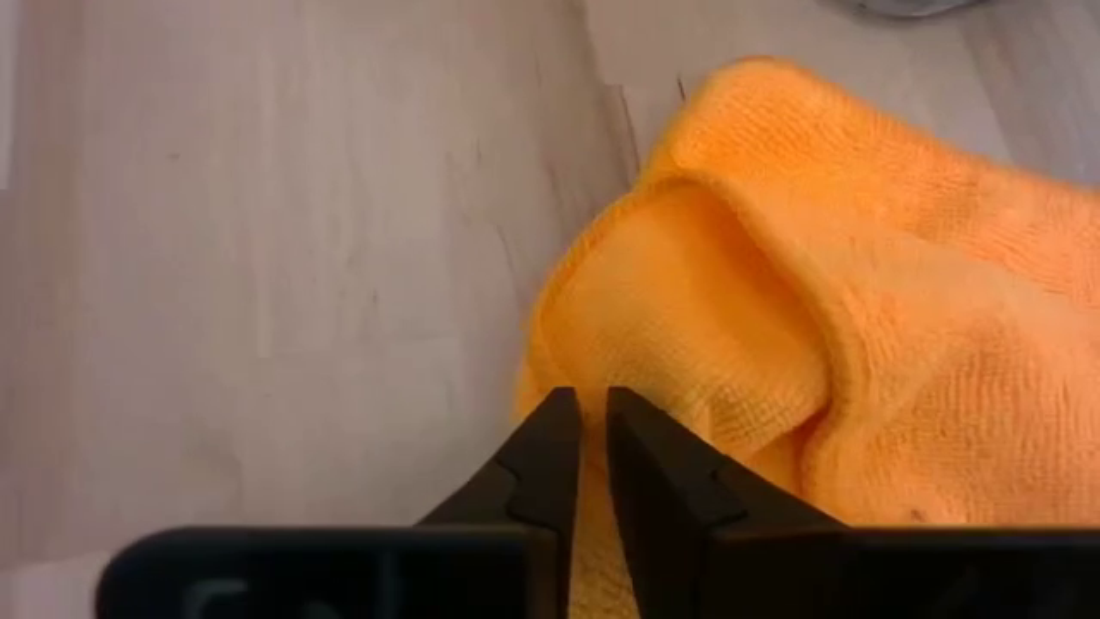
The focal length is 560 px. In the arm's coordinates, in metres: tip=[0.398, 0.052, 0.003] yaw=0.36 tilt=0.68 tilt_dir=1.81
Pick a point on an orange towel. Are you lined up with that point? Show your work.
Orange towel: pixel (831, 289)
Where the gripper would land if lowered straight down: (588, 416)
Error right in the image ≈ 0.044 m
Error up in the image ≈ 0.021 m
Image right, in the arm's axes = (cos(yaw), sin(yaw)) = (cos(0.36), sin(0.36)) = (0.936, 0.352)
Image up, in the arm's axes = (-sin(yaw), cos(yaw)) = (-0.352, 0.936)
Move = error right × image right + error up × image up = 0.044 × (0.936, 0.352) + 0.021 × (-0.352, 0.936) = (0.034, 0.035) m
New position = tip + move = (0.398, 0.052) + (0.034, 0.035) = (0.432, 0.087) m
Length of the move = √(0.034² + 0.035²) = 0.049 m
Lined up (within 0.02 m)? 0.049 ≥ 0.02, so no
